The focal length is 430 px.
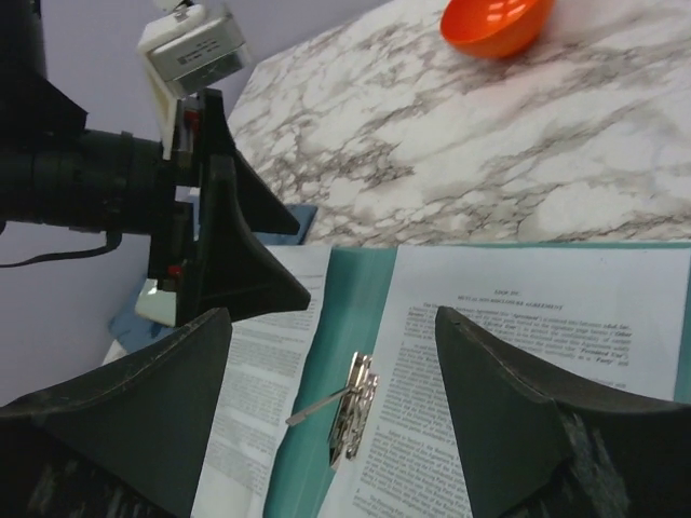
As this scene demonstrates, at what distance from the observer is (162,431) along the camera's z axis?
0.10 m

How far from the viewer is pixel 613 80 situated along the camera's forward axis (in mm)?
336

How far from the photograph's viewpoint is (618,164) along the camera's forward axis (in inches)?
11.97

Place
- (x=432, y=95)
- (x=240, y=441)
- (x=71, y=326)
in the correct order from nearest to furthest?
1. (x=240, y=441)
2. (x=432, y=95)
3. (x=71, y=326)

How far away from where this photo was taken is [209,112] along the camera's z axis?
269 mm

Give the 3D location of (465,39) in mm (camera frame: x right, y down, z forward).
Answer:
(118, -223, 422)

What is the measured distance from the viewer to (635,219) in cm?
28.0

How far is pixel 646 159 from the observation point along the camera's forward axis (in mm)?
293

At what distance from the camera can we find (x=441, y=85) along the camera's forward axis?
47.5 cm

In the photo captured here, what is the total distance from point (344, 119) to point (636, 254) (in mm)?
406

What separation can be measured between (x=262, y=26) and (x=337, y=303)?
2.114 ft

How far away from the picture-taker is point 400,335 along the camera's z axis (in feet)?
1.17

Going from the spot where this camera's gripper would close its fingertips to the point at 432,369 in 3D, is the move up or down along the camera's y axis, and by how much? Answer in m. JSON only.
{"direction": "down", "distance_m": 0.063}

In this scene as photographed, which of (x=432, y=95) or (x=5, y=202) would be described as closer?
(x=5, y=202)

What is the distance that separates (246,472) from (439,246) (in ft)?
0.91

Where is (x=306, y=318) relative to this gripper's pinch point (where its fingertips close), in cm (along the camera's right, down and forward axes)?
(-3.7, 3.9, 28.4)

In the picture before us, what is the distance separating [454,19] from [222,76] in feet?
1.06

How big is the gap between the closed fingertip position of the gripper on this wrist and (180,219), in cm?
13.3

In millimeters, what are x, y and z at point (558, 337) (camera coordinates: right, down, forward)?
(138, 50, 275)

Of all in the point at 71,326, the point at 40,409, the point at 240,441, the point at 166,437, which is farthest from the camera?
the point at 71,326

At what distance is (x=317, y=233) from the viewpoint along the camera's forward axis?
501 millimetres

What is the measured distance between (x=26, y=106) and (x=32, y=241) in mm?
623

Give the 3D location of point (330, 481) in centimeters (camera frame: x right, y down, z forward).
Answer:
(-1.4, 17.8, 34.1)

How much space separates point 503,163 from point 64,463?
375 mm

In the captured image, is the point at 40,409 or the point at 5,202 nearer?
the point at 40,409

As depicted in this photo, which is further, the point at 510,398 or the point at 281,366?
the point at 281,366

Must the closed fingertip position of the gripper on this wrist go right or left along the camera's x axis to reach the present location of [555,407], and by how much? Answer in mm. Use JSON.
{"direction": "right", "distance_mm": 37}
